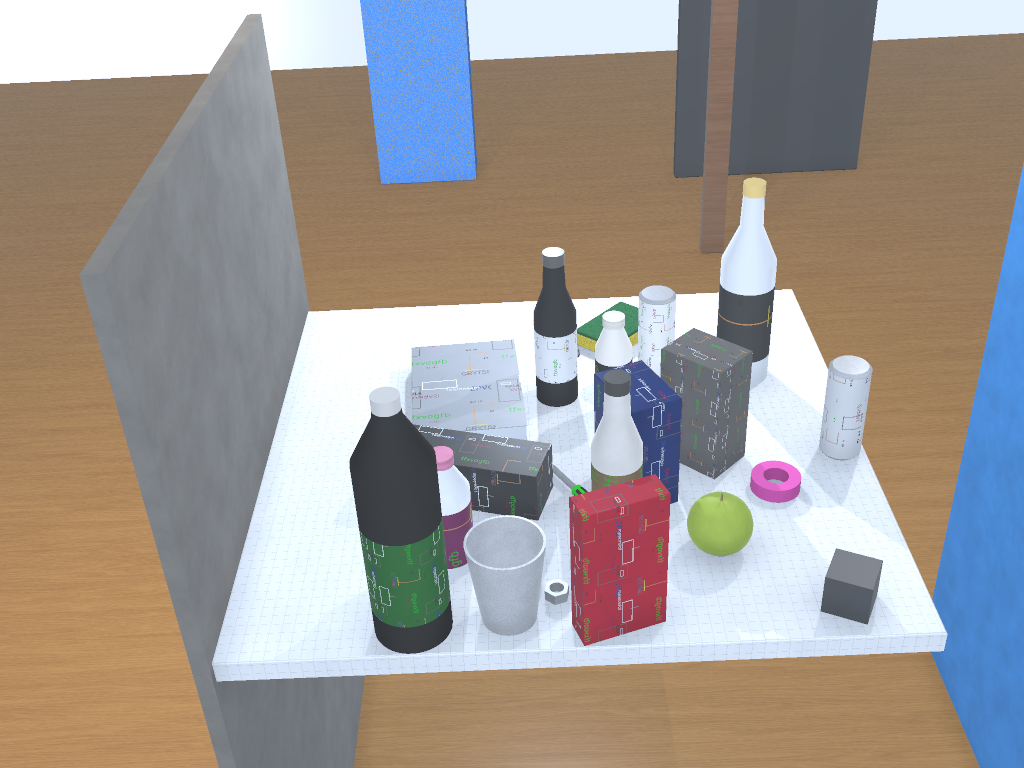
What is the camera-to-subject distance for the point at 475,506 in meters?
1.45

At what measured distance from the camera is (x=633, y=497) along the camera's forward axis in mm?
1178

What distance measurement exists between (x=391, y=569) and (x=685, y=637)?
0.33 metres

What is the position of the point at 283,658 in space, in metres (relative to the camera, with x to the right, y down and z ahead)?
(-0.250, 0.301, 1.262)

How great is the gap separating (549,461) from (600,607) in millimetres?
267

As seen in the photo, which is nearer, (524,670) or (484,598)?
(484,598)

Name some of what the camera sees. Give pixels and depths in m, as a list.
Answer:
- bottle (555, 335): 1.580 m
- box (619, 558): 1.204 m

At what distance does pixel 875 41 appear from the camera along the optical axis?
18.483 feet

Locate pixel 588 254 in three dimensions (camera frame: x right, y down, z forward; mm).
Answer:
(257, -435, 3867)

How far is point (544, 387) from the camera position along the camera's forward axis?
1634 millimetres

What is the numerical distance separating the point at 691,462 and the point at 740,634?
0.30m

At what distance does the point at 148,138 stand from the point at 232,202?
3.83m

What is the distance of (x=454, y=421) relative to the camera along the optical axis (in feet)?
5.13

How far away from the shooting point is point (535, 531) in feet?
4.14

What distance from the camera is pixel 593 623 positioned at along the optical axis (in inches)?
48.88

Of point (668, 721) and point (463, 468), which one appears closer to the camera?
point (463, 468)

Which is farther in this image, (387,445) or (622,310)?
(622,310)

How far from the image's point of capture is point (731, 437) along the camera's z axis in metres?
1.48
